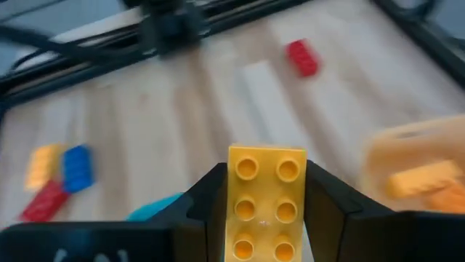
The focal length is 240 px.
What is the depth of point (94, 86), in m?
0.440
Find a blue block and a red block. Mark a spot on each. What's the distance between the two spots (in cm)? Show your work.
Blue block: pixel (76, 161), depth ≈ 34.5 cm
Red block: pixel (51, 199), depth ≈ 32.6 cm
Offset across the image ≈ 5.5 cm
Depth offset = 34.5 - 32.6 = 1.9 cm
Distance = √(offset across the image² + depth offset²) = √(5.5² + 1.9²) = 5.8 cm
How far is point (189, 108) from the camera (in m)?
0.382
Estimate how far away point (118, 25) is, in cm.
49.9
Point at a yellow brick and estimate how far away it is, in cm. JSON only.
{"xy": [265, 169], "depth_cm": 9.4}
